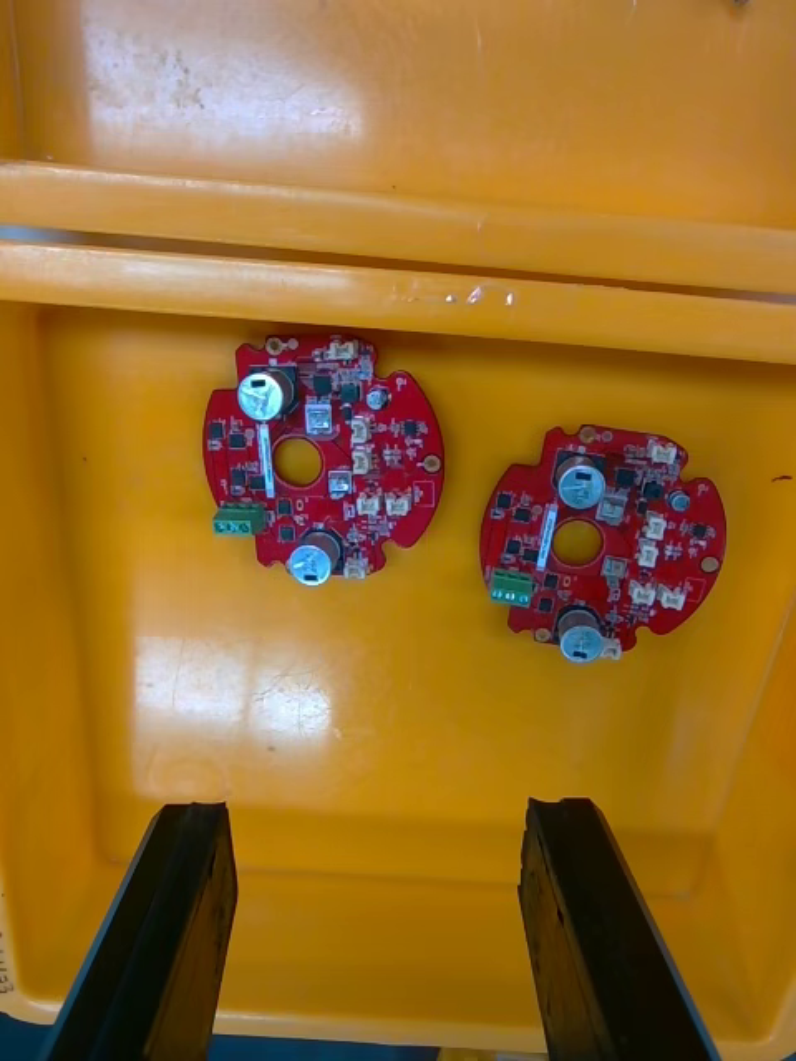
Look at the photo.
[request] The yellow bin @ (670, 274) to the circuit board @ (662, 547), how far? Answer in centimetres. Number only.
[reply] 11.6
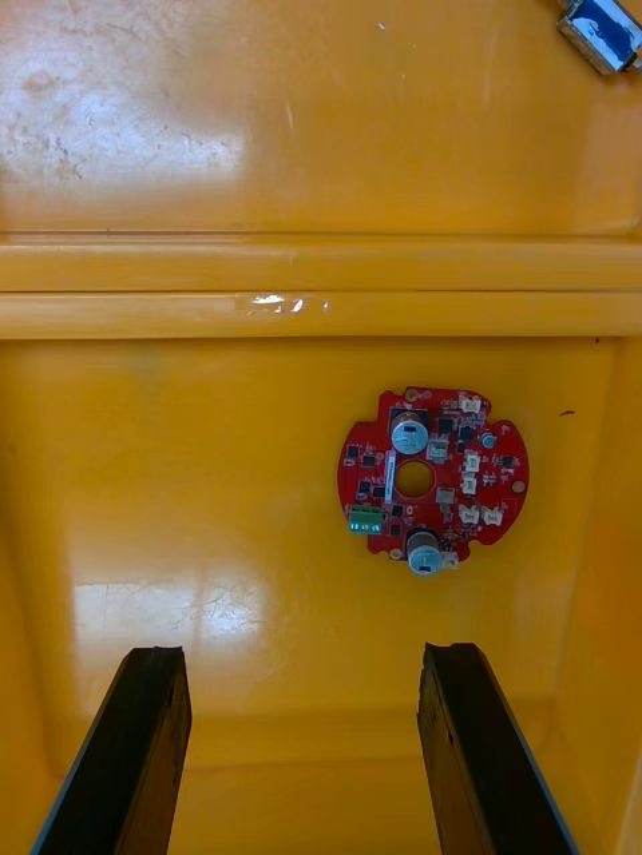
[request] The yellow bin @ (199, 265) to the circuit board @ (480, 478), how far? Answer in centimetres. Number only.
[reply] 16.6
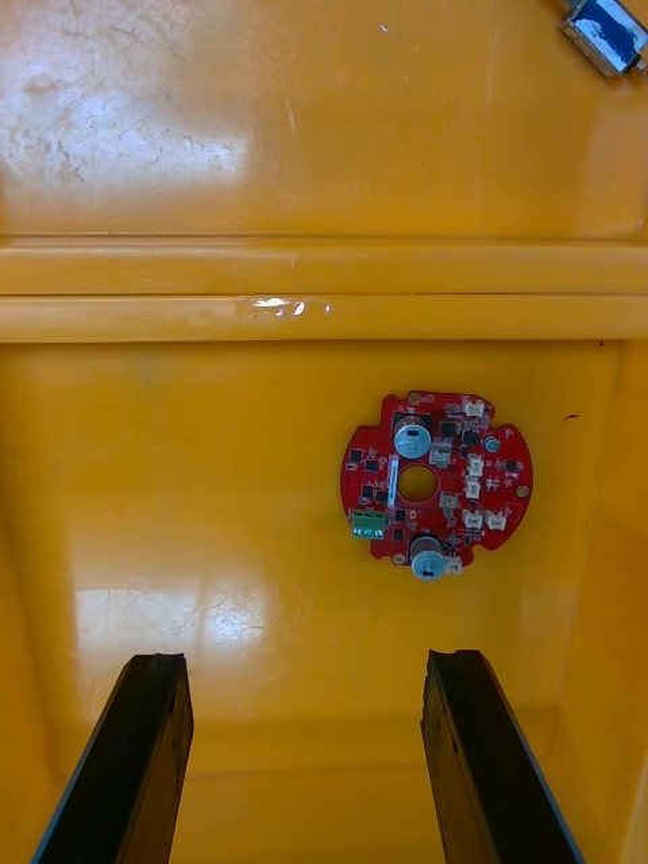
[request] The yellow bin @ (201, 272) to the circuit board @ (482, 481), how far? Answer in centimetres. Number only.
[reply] 16.4
